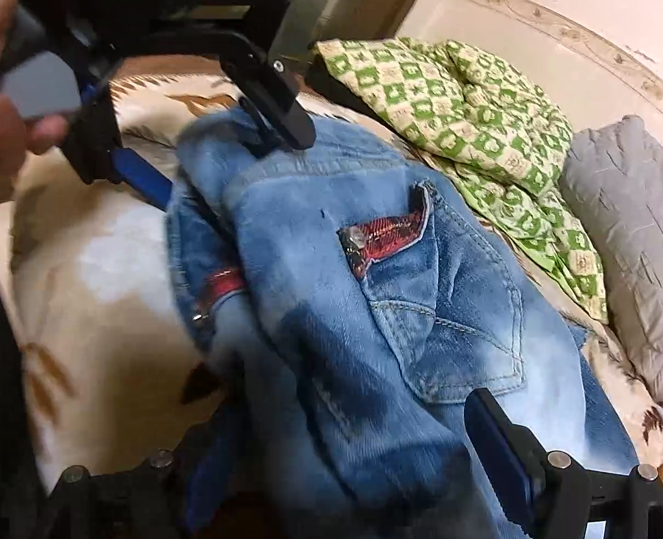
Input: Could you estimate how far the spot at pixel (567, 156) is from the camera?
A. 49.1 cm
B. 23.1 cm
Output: A.
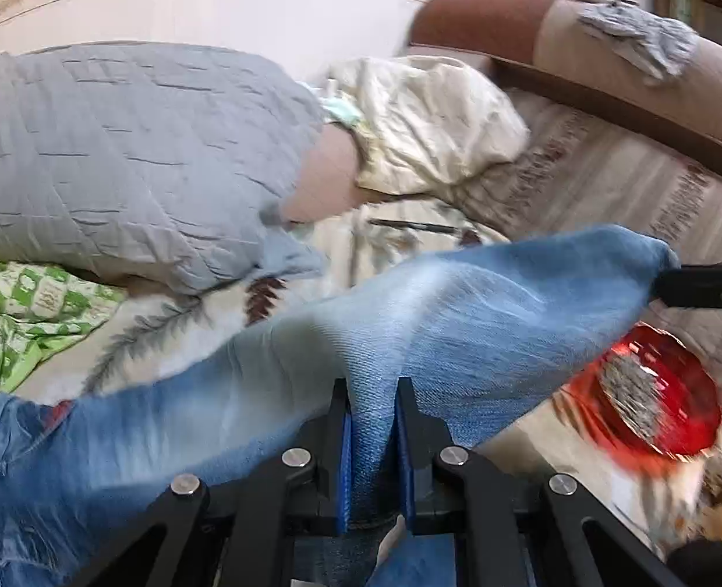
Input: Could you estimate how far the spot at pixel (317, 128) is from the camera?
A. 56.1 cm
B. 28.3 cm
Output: A.
